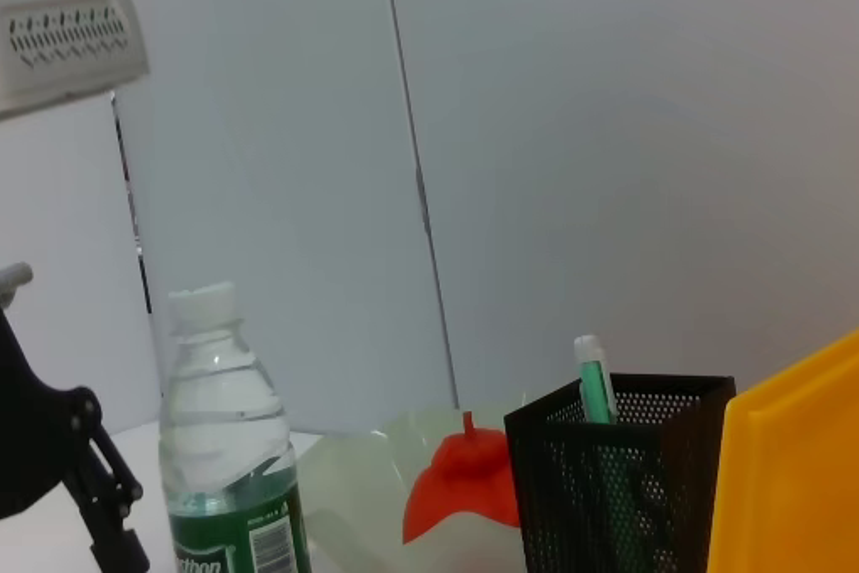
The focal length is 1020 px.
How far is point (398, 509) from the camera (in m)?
0.609
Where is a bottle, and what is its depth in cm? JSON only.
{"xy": [224, 430], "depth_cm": 46.5}
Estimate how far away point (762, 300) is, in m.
0.578
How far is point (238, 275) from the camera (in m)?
0.931
